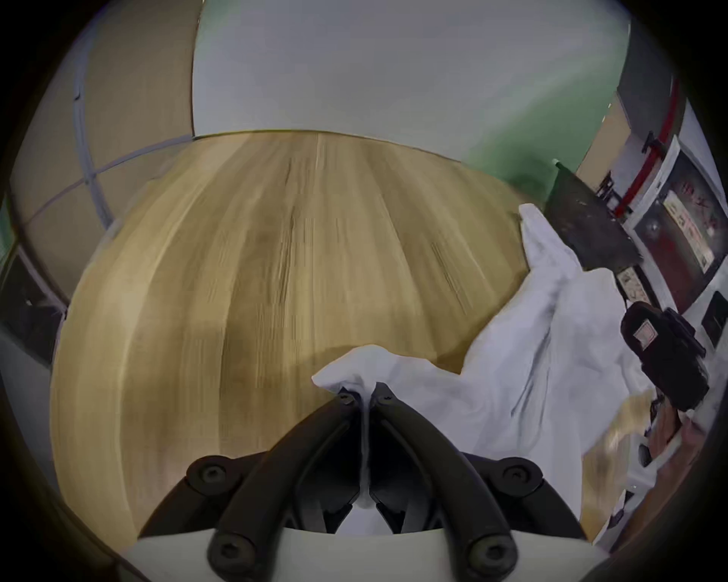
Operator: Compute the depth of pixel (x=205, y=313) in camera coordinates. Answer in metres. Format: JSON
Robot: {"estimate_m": 0.130}
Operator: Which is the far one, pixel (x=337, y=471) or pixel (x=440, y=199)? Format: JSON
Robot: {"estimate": "pixel (x=440, y=199)"}
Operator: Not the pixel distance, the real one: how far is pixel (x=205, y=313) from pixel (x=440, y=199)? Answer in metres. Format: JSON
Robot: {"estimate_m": 0.353}
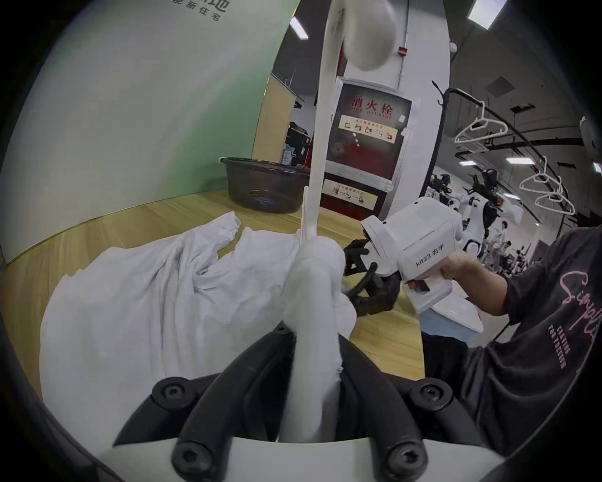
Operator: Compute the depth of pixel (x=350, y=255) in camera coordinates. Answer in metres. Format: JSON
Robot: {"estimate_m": 0.270}
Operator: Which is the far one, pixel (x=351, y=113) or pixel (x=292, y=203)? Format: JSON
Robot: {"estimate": "pixel (x=351, y=113)"}
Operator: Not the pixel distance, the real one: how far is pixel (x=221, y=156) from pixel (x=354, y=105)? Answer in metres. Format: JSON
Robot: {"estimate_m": 1.103}
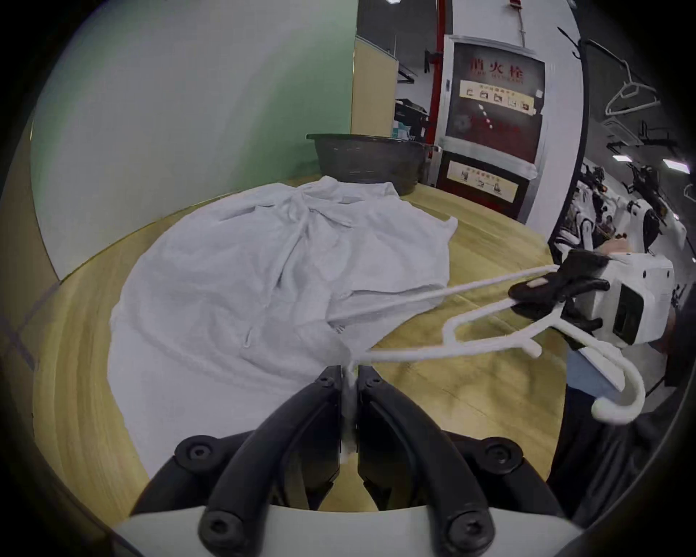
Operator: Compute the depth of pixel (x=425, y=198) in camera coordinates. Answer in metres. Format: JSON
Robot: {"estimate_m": 0.524}
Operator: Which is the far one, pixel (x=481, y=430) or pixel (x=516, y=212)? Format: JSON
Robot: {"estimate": "pixel (x=516, y=212)"}
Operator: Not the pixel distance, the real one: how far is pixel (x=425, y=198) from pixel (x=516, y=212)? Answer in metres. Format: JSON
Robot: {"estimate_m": 0.888}
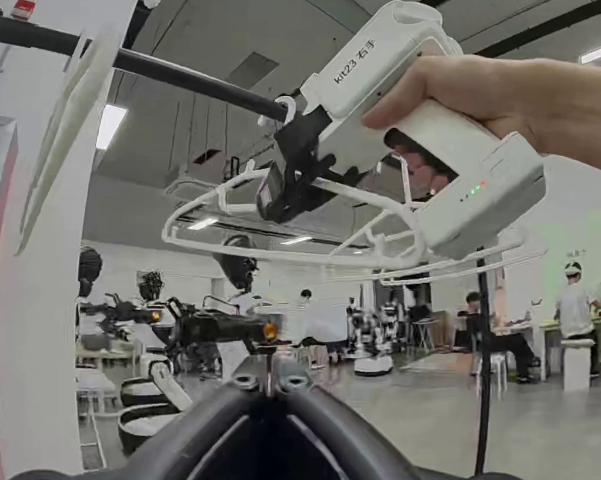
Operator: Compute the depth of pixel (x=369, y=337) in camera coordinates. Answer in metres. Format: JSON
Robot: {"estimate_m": 6.343}
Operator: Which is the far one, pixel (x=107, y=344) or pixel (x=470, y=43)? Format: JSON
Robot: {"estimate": "pixel (x=470, y=43)"}
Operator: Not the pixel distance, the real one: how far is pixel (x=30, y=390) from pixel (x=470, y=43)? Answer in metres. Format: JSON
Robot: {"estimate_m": 6.035}
